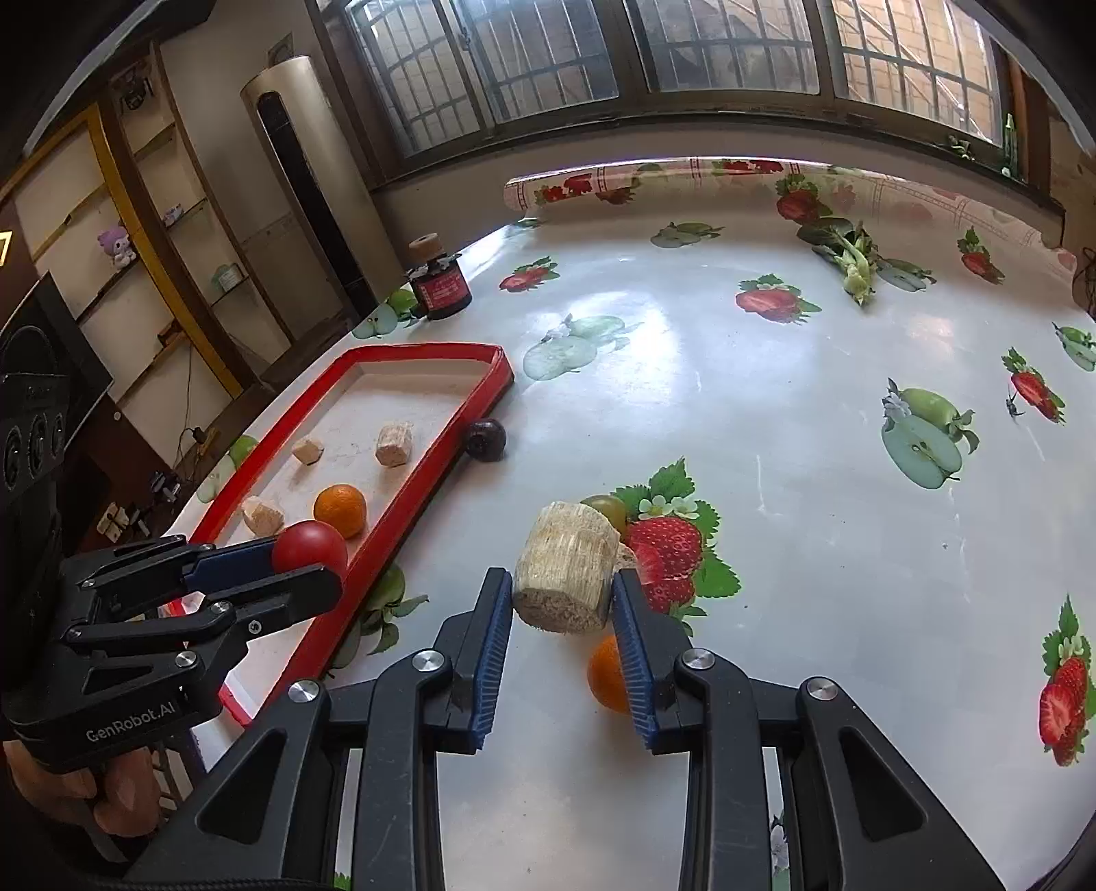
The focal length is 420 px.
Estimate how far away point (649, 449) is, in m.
0.24
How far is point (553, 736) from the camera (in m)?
0.15
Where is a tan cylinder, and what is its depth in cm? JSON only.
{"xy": [565, 576], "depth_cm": 11.3}
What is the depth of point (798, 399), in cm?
23.1
